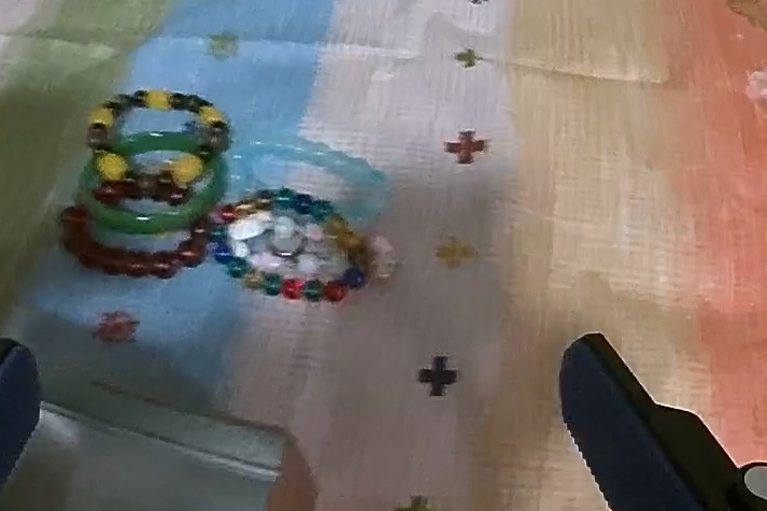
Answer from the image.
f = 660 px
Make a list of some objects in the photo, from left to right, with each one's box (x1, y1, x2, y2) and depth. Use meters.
colorful beaded bracelet: [60, 205, 216, 280], 0.312 m
green bangle: [77, 132, 227, 235], 0.312 m
colorful beaded bracelet: [87, 89, 230, 187], 0.338 m
colorful beaded bracelet: [210, 188, 370, 302], 0.297 m
light blue bracelet: [228, 139, 389, 229], 0.325 m

